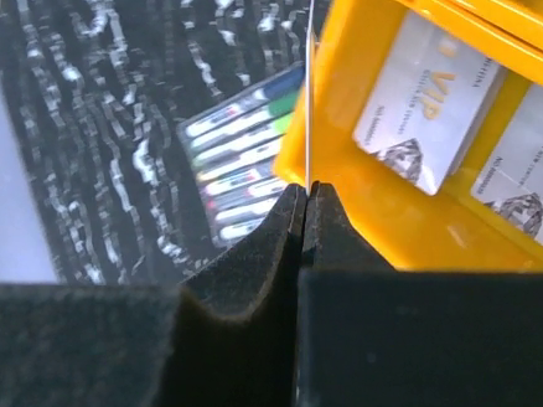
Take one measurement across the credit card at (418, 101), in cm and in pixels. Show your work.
True span ≈ 5.8 cm
Edges: (377, 81), (475, 130)
Span in the image = √((475 − 377)² + (130 − 81)²) = 110 px
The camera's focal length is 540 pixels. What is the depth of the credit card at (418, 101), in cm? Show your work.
Distance from the camera = focal length × true span ÷ span in the image = 540 × 5.8 ÷ 110 = 28.5 cm
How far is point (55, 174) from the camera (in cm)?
60.8
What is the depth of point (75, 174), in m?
0.58
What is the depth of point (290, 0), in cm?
35.8
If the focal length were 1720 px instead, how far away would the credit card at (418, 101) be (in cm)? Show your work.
Distance from the camera = focal length × true span ÷ span in the image = 1720 × 5.8 ÷ 110 = 90.7 cm
